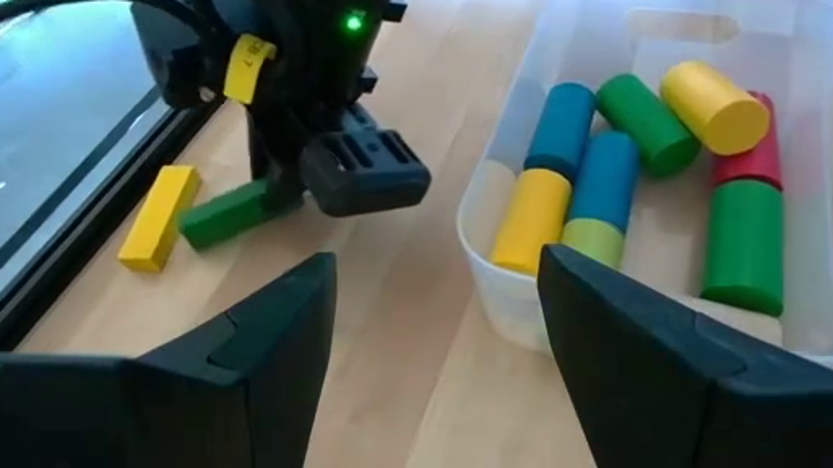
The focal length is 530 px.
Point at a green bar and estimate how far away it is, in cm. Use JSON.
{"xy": [744, 241], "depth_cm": 23.6}
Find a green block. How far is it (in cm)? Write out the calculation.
Pixel: (231, 213)
Edges: (230, 192), (247, 229)
Apparent span = √((247 - 230)² + (229 - 192)²) = 41 px
Actual span ≈ 2.5 cm
Distance from the camera = focal length · actual span / apparent span = 530 · 2.5 / 41 = 32.3 cm
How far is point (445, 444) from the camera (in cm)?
23.6
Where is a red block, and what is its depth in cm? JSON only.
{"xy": [754, 164], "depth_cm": 25.8}
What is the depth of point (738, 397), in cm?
5.3
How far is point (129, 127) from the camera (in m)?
1.901
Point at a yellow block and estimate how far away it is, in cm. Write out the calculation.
Pixel: (151, 238)
Edges: (137, 270), (184, 166)
Apparent span = √((184 - 137)² + (270 - 166)²) = 114 px
Actual span ≈ 7.6 cm
Distance from the camera = focal length · actual span / apparent span = 530 · 7.6 / 114 = 35.3 cm
